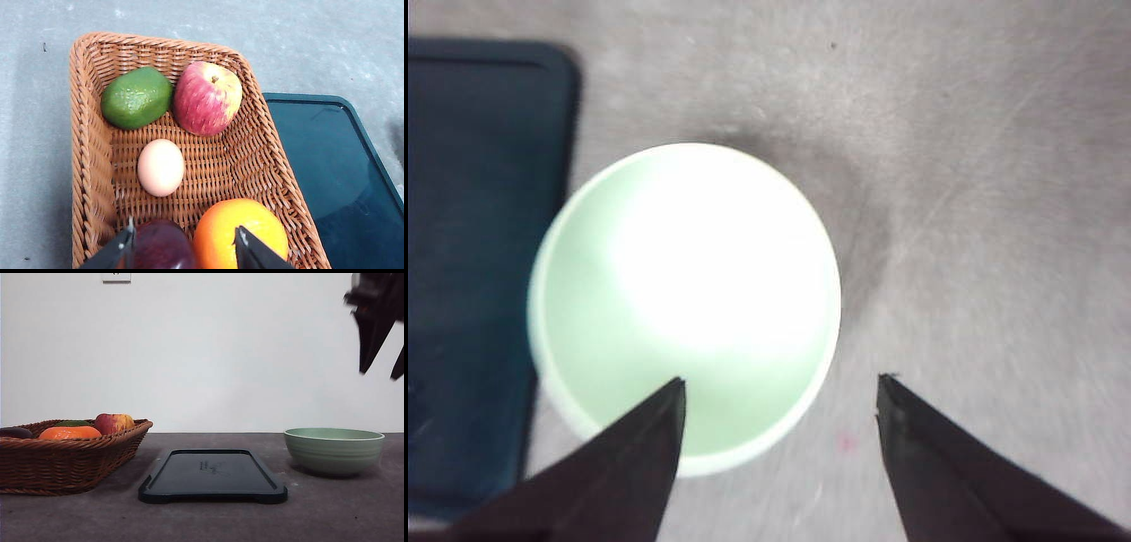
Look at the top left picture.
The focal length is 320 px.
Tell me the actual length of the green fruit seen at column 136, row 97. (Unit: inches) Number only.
3.0
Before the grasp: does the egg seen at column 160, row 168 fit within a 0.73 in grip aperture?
No
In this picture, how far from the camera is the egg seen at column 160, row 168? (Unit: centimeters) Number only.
28.7
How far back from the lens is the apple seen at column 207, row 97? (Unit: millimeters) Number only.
309
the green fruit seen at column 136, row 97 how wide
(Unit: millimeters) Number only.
53
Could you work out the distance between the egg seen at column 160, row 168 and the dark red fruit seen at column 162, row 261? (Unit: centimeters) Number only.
9.1
